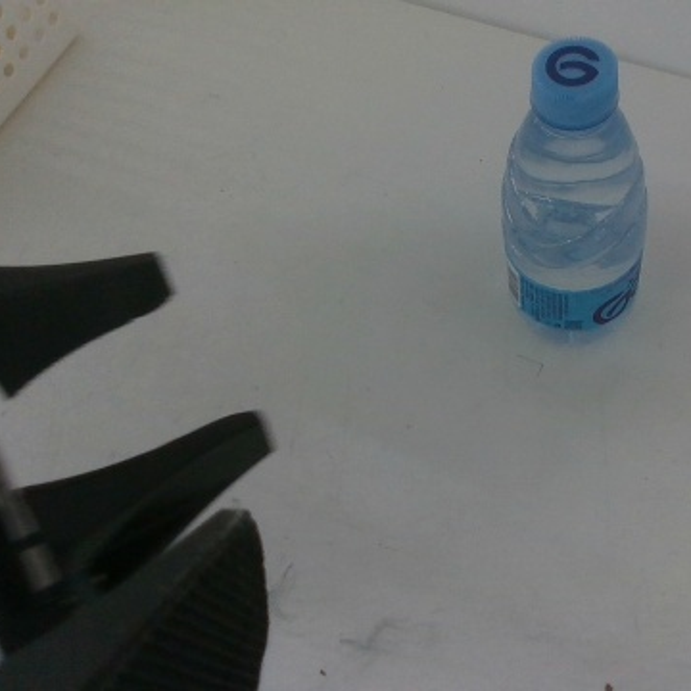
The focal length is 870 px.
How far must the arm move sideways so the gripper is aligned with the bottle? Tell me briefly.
3.3 cm to the right, approximately.
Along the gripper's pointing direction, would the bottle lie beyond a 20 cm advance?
Yes
